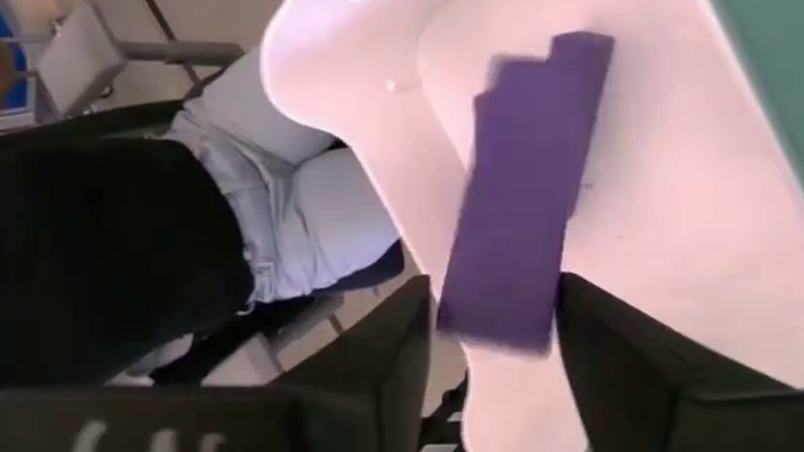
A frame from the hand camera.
What's the remaining forward stroke to the purple block seen at (x=536, y=110)? 21 millimetres.
left/right + up/down from the tool axis to the purple block seen at (x=536, y=110) 12 millimetres to the right / 40 millimetres up.
